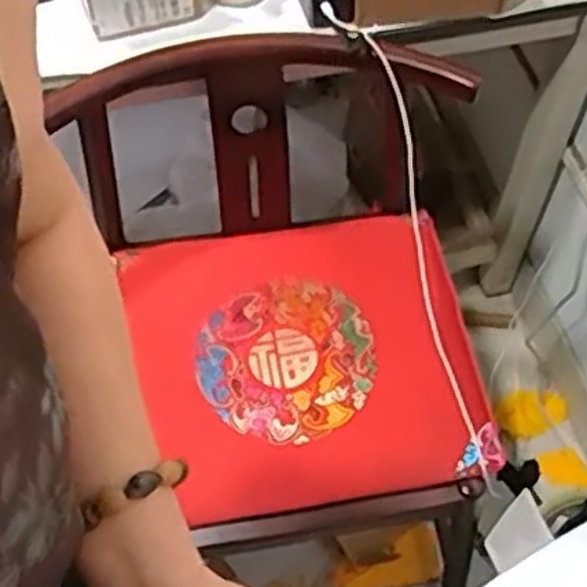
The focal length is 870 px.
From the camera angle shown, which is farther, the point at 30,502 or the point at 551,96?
the point at 551,96

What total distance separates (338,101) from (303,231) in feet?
2.892

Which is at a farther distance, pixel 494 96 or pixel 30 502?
pixel 494 96

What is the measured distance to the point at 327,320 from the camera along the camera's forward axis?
1.154 metres

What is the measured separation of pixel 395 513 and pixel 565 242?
2.071 ft

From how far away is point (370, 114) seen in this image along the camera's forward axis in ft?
5.651

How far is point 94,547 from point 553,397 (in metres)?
1.247

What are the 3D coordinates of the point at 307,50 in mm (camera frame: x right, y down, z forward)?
(18, -281, 1018)

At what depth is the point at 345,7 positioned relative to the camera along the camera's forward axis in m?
1.046

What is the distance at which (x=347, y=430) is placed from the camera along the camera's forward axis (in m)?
1.061

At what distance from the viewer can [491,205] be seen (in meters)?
1.757

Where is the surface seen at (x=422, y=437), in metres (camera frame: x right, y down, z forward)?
(0.159, 0.176, 1.054)

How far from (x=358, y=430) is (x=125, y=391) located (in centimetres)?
62.4

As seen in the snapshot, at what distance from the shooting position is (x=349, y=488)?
1.047 m

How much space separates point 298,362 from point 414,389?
0.151 metres

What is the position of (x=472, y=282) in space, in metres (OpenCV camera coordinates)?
(0.364, -0.021, 1.752)

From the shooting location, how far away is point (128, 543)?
44.6cm

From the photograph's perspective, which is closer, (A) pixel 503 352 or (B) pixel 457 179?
(A) pixel 503 352

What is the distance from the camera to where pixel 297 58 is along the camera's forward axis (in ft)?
3.373

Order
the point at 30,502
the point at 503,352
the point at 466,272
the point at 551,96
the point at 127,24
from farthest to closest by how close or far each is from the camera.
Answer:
the point at 466,272 → the point at 503,352 → the point at 551,96 → the point at 127,24 → the point at 30,502

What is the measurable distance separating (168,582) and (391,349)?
0.704 meters

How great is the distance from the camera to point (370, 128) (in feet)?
5.737

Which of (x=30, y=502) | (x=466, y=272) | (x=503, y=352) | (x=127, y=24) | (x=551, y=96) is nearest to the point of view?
(x=30, y=502)
